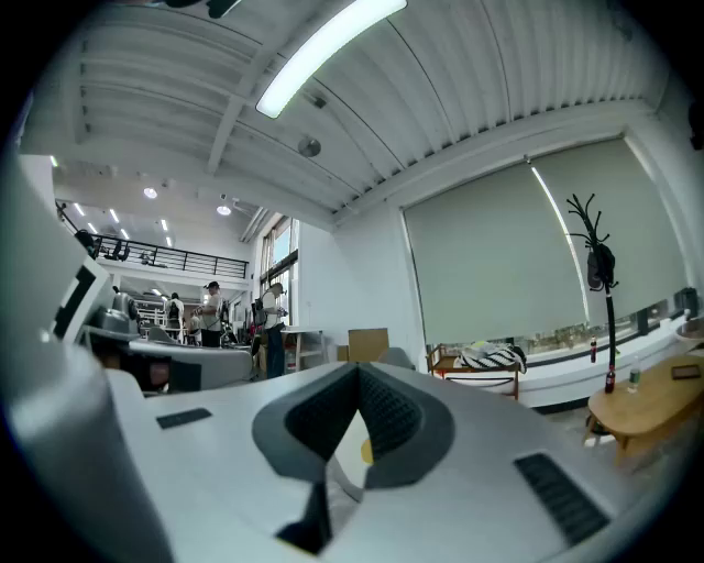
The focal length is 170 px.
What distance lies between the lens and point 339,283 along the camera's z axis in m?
2.54

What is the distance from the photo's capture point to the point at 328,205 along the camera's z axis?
2487mm

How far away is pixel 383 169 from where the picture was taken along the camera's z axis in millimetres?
1898

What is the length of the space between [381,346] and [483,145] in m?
2.59

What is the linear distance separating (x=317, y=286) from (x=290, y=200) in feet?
4.88

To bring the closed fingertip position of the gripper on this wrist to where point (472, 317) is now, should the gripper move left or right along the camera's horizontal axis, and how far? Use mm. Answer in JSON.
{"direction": "right", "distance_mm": 1163}

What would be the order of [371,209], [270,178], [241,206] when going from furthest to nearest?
[241,206], [371,209], [270,178]

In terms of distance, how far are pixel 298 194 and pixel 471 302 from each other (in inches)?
100.47

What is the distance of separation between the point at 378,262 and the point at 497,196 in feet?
5.23

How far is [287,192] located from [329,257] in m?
1.22

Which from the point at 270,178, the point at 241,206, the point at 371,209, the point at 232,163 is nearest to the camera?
the point at 232,163

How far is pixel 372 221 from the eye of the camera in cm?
227.8

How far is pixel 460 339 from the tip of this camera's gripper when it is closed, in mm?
1863

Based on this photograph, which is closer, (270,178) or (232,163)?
(232,163)

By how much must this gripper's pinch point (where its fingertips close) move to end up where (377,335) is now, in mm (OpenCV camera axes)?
(245, 621, 1844)

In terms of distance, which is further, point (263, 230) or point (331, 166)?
point (263, 230)

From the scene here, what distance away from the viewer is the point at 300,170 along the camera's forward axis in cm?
175.5

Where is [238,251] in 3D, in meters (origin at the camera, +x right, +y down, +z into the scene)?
(-5.439, -1.323, 6.531)

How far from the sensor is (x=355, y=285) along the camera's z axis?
7.606ft

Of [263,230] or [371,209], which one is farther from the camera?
[263,230]

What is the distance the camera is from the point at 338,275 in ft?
8.49

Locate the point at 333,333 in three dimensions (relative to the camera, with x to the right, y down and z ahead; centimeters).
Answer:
(-37.5, 82.4, 248.2)

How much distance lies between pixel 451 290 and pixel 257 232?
757.3 cm

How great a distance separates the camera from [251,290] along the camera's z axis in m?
6.00

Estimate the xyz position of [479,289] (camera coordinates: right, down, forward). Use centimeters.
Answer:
(121.6, 9.4, 146.1)

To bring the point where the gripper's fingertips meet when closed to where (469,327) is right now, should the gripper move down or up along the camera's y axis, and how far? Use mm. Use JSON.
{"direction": "down", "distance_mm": 424}

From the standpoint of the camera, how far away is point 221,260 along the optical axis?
5.93 metres
